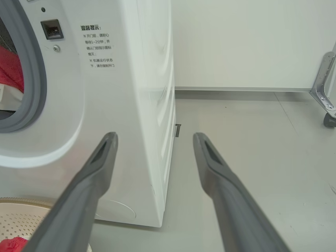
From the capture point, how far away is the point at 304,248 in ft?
1.375

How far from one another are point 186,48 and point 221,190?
751 mm

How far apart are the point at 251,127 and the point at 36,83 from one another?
715 mm

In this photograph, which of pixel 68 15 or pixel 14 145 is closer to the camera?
pixel 68 15

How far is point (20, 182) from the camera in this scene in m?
0.373

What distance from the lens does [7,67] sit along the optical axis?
25.9cm

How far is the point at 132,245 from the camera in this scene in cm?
42.8

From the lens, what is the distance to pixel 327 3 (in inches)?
24.69

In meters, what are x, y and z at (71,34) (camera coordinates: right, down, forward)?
(-0.108, -0.103, 0.208)

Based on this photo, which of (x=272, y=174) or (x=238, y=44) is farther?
(x=238, y=44)

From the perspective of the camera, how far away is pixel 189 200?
0.522 metres

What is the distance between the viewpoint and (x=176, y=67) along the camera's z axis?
80.4cm

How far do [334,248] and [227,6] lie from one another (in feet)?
2.353

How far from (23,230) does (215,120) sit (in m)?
0.723

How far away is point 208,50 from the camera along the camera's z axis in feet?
2.468

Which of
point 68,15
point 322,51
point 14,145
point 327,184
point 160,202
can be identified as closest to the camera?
point 68,15

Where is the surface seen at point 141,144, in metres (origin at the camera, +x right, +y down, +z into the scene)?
(-0.039, 0.027, 0.278)
